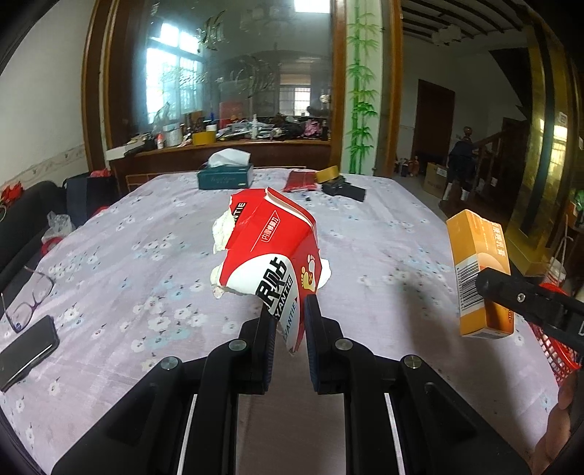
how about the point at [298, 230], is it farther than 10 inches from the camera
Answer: no
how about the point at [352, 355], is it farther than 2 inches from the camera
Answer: yes
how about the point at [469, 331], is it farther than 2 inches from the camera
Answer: yes
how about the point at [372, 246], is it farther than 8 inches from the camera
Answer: yes
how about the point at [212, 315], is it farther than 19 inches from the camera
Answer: no
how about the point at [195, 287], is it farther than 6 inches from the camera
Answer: yes
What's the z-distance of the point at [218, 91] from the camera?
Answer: 34.8 inches
